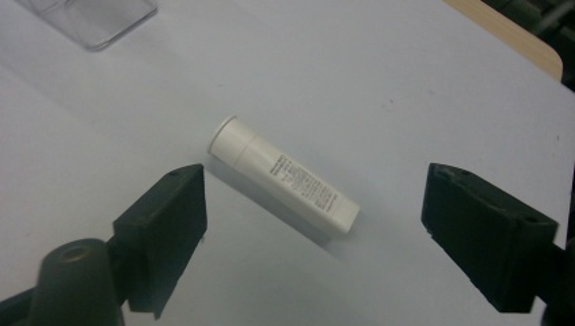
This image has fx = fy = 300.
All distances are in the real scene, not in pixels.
| line length the spot at pixel (186, 272) to the spot at pixel (140, 86) | 5 inches. |
| line length the spot at pixel (303, 279) to the spot at pixel (160, 140) | 4 inches. |
| line length the spot at pixel (502, 156) to the spot at pixel (370, 291) | 6 inches. |
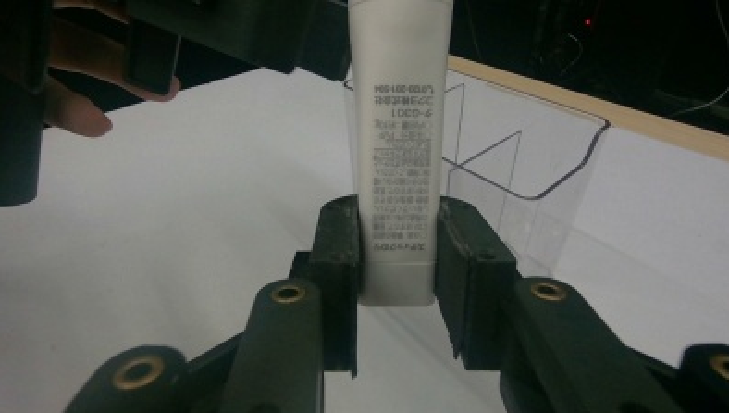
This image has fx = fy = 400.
| line length the spot at pixel (472, 176) to the spot at pixel (228, 230) | 7 inches. |
| line length the spot at pixel (123, 278) to the spot at pixel (45, 350) | 2 inches. |
| line length the spot at pixel (567, 299) to the spot at pixel (430, 58) | 2 inches. |
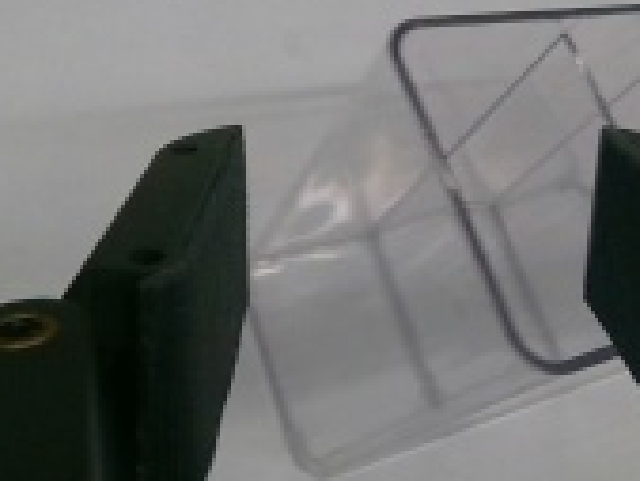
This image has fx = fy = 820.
| line length the spot at pixel (391, 331) to the spot at pixel (463, 1) | 5 inches. |
| line length the spot at pixel (73, 198) to the spot at pixel (626, 62) | 5 inches. |
| line length the spot at pixel (9, 248) to the spot at pixel (373, 28) | 5 inches. |
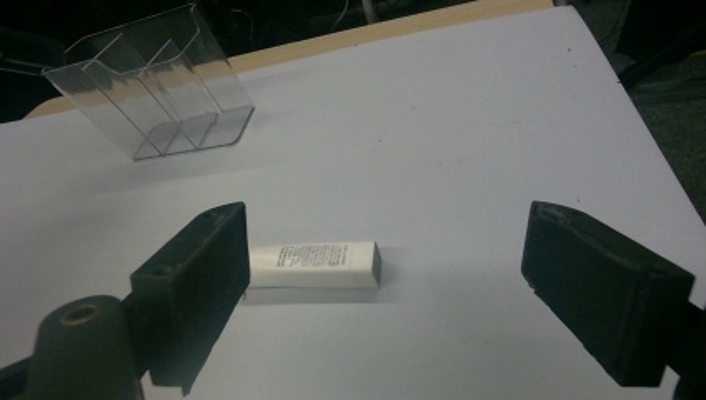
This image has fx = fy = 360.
| line length the spot at pixel (686, 112) to the spot at pixel (67, 300) | 54 inches. |
| line length the spot at pixel (69, 82) to the spot at pixel (217, 169) | 5 inches. |
| line length the spot at pixel (142, 85) to the spot at pixel (638, 347) | 13 inches. |
